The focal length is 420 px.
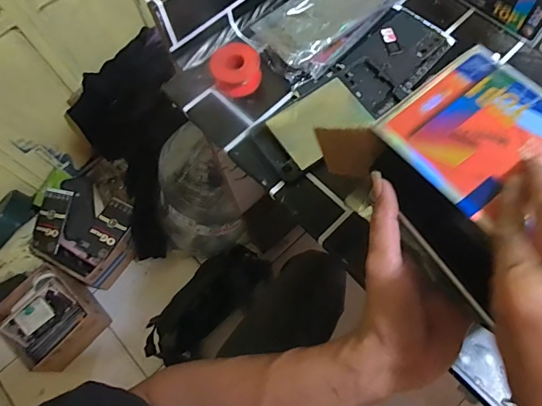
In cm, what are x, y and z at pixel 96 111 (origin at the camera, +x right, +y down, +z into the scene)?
(-46.0, -24.4, 112.2)

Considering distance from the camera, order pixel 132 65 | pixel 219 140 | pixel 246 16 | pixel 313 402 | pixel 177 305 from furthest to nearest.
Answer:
pixel 132 65 → pixel 177 305 → pixel 246 16 → pixel 219 140 → pixel 313 402

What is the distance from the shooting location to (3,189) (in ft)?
3.672

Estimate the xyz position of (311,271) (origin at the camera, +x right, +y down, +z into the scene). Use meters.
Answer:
(0.067, 0.114, 0.688)

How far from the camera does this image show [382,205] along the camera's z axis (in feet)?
0.937

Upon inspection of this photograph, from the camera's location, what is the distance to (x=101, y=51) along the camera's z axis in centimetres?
104.8

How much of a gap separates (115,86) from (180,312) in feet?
1.998

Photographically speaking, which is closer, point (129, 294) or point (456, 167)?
point (456, 167)

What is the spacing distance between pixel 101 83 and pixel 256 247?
1.933ft

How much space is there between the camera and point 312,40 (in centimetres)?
45.6

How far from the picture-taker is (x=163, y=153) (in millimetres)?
959

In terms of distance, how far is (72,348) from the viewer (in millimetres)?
1061

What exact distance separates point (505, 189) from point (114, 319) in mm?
1115

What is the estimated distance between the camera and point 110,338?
1131 mm

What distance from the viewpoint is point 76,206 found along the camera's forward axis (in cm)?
112.9

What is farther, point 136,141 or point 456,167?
point 136,141

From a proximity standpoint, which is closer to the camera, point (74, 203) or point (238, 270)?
point (238, 270)

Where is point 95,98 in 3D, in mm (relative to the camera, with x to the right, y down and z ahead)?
(-457, -274, 1104)

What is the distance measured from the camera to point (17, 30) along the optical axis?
898 millimetres

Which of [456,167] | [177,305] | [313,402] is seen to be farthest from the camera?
[177,305]

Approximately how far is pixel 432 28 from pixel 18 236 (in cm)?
111.4

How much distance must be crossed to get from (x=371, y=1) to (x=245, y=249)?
763mm

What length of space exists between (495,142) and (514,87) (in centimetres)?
4.2
